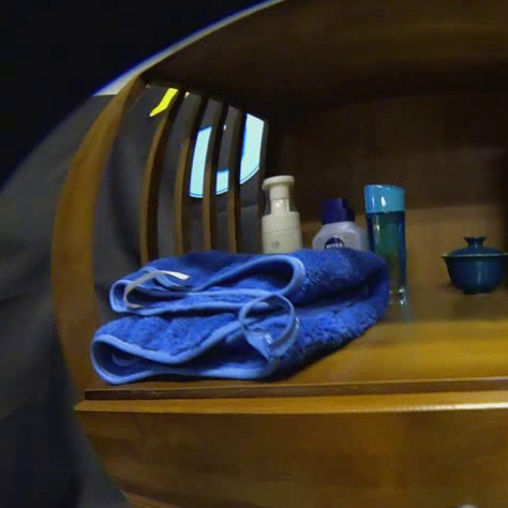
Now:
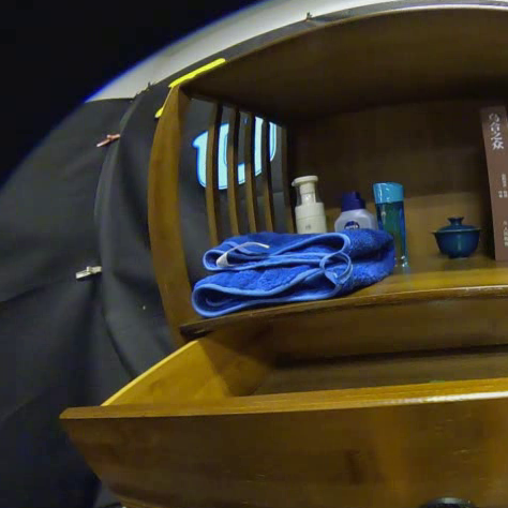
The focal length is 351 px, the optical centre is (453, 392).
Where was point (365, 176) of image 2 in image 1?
[359, 181]
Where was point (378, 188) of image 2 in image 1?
[372, 191]
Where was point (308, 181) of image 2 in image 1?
[280, 183]
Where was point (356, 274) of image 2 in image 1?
[310, 334]
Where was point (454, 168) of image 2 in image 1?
[475, 174]
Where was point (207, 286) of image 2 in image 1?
[104, 339]
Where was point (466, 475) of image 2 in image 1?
moved
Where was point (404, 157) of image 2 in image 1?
[411, 160]
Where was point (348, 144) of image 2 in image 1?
[342, 142]
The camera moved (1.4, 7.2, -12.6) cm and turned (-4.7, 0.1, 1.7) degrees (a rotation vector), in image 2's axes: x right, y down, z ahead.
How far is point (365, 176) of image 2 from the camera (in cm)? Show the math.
Match in image 1: (359, 181)
Lens distortion: too large to triangulate
Depth ≈ 48.3 cm
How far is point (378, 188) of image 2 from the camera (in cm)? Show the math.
Match in image 1: (372, 191)
Lens distortion: too large to triangulate
Depth ≈ 38.5 cm
